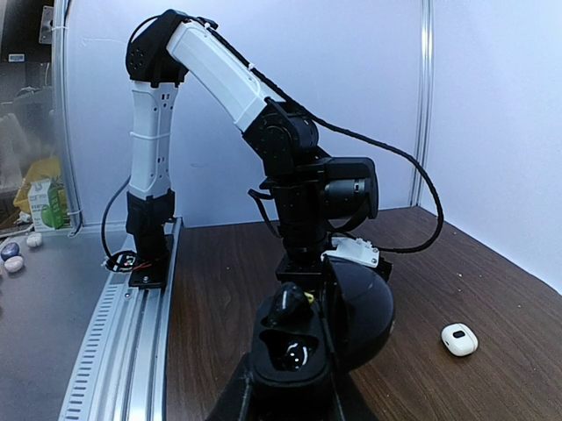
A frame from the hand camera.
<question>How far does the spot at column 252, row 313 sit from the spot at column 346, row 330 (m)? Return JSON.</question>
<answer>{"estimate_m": 0.381}</answer>
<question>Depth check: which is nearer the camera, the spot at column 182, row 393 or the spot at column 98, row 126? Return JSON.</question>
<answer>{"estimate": "spot at column 182, row 393"}</answer>
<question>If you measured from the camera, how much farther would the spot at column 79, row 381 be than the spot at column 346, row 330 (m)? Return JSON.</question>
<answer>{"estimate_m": 0.192}</answer>
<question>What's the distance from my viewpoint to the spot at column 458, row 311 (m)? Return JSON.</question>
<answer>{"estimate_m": 0.407}</answer>
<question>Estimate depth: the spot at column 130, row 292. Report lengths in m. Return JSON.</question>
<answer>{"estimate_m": 0.442}</answer>
